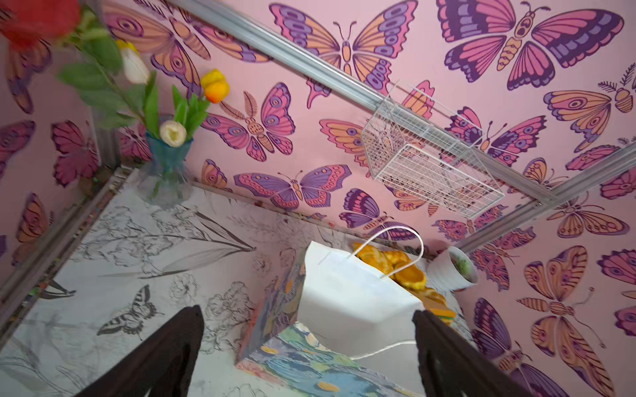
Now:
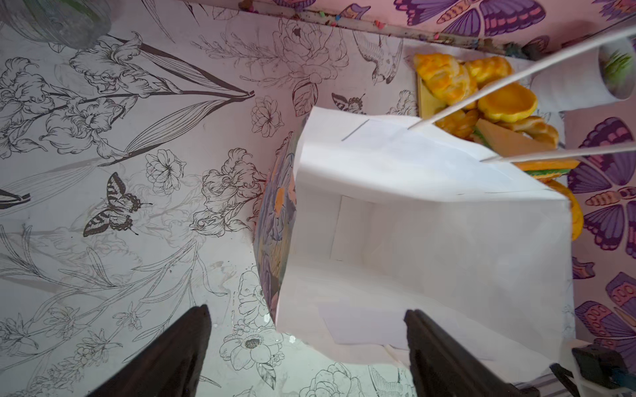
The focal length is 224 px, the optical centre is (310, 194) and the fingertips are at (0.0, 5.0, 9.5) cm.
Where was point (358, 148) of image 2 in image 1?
[325, 270]
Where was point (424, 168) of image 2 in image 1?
[358, 285]
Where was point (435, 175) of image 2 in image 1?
[365, 291]
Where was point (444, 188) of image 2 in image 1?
[372, 304]
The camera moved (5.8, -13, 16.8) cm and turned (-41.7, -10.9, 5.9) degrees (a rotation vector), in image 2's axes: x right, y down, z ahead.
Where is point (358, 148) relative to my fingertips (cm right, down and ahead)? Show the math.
Same point in image 1: (325, 270)
Lens distortion: small, but non-square pixels can throw off triangulation
Depth ≈ 17.6 cm
Right of the camera ≈ 3.8 cm
Down from the camera ≈ -3.4 cm
Offset = (right, down, depth) - fingertips = (3.8, -3.4, 17.6) - (0.0, 5.0, 9.5) = (3.8, -8.4, 8.1) cm
Between the fingers? no
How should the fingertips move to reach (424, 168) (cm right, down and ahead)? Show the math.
Same point in image 1: (358, 285)
Lens distortion: small, but non-square pixels can throw off triangulation
Depth ≈ 19.4 cm
Right of the camera ≈ 9.9 cm
Down from the camera ≈ -2.1 cm
Offset = (right, down, depth) - fingertips = (9.9, -2.1, 19.4) - (0.0, 5.0, 9.5) = (9.9, -7.1, 9.9) cm
Between the fingers? no
